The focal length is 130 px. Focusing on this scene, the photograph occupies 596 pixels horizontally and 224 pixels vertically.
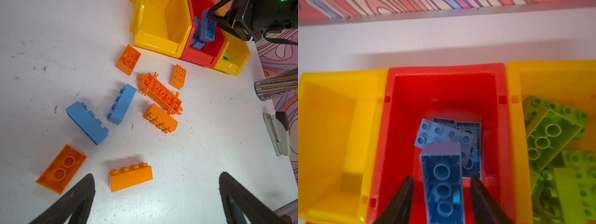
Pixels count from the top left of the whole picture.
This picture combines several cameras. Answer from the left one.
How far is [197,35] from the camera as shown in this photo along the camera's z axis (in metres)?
0.351

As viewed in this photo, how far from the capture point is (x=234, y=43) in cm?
40.7

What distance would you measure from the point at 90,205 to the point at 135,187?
0.444 ft

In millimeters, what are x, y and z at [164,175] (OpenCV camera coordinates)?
(31, 116, 245)

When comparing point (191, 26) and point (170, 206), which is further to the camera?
point (191, 26)

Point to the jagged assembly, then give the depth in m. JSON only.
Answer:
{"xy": [160, 93], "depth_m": 0.262}

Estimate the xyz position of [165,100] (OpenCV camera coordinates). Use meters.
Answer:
(0.037, -0.023, 0.269)

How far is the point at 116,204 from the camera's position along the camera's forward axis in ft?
0.664

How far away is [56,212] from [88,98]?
180 millimetres

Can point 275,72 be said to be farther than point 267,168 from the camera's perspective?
Yes

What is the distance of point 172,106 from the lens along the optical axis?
26.5 centimetres

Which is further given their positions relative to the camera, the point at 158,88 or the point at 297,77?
the point at 297,77

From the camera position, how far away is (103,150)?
0.213 metres

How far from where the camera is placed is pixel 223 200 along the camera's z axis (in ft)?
0.279

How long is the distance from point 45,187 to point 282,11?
41.1 cm

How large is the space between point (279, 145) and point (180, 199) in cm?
46.2

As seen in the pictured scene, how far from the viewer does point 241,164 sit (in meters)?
0.347

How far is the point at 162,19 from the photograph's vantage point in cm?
34.7

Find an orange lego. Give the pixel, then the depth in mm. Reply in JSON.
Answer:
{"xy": [130, 177], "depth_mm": 190}
